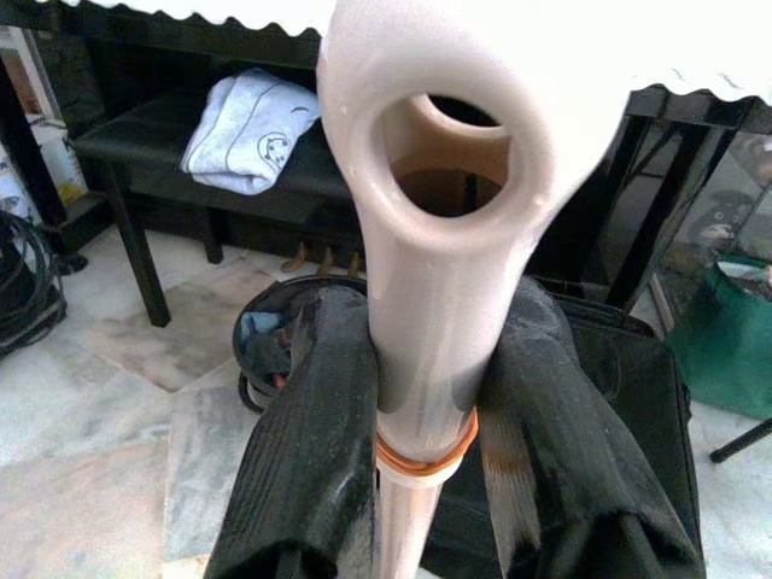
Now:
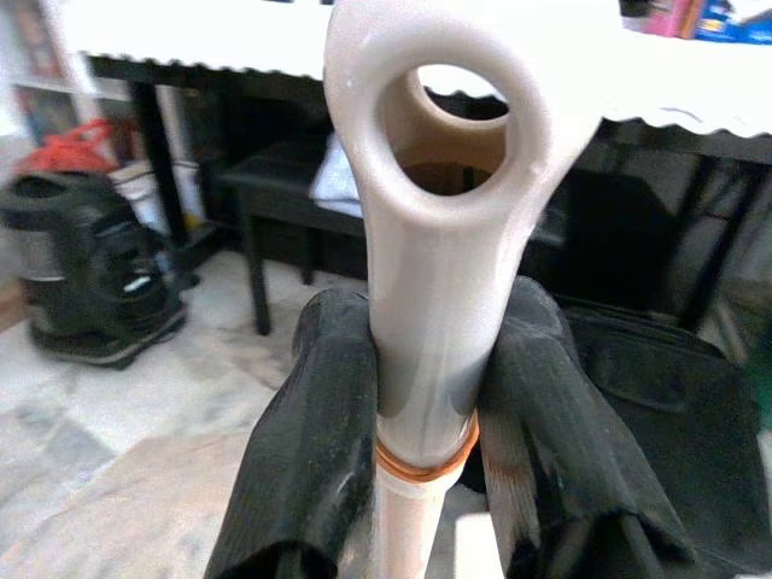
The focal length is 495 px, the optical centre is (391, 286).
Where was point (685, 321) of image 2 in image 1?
[617, 292]
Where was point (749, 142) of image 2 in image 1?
[682, 100]
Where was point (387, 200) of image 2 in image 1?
moved
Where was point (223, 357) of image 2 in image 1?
[111, 355]
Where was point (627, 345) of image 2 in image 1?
hidden
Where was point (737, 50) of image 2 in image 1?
out of view
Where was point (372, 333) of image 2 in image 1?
on the gripper
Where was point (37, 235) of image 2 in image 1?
out of view
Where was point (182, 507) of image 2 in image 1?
[50, 547]
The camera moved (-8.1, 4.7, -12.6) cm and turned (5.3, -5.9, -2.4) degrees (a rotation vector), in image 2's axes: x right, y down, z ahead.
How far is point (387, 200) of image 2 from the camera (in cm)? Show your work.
Match in image 1: it moved, so can't triangulate
Depth by eye ≈ 6.2 cm
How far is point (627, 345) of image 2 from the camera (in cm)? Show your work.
Match in image 1: hidden, so can't triangulate
Depth by eye ≈ 93.6 cm
